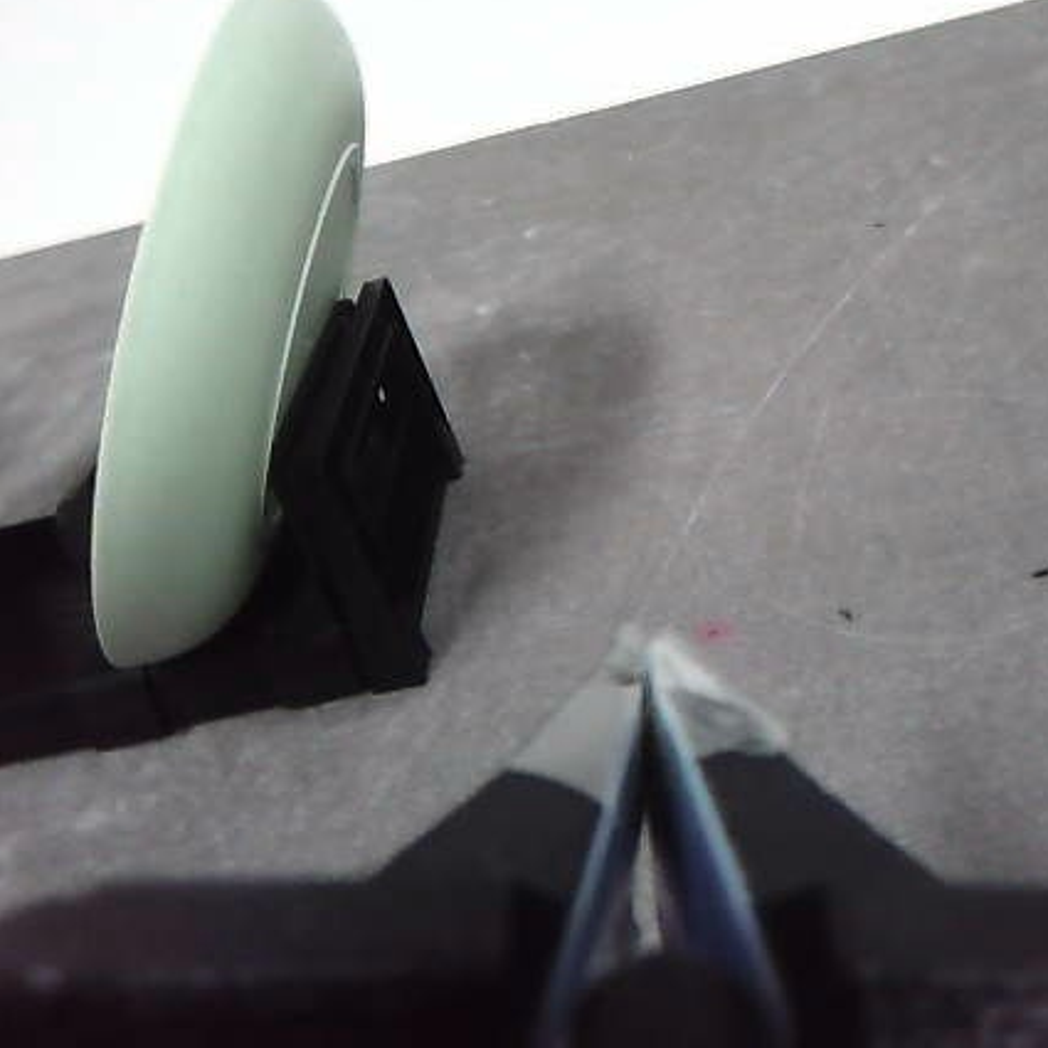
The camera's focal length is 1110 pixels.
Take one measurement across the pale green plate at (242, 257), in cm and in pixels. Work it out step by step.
True size ≈ 17.5 cm
Edge pixels: (123, 663), (319, 1)
Size in pixels = sqrt((319 - 123)^2 + (663 - 1)^2) = 690 px
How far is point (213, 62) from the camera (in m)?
0.240
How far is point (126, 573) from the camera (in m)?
0.246
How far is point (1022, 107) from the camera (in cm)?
55.6
